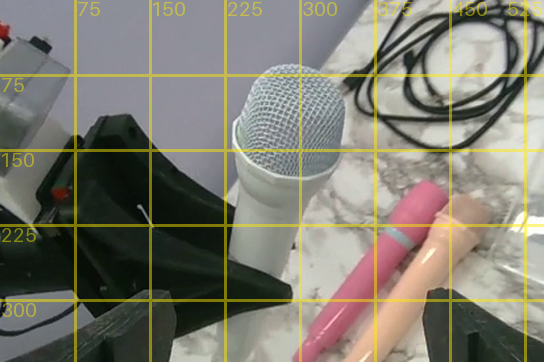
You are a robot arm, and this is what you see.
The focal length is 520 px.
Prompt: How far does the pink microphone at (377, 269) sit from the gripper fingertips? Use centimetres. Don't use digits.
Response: thirty-eight centimetres

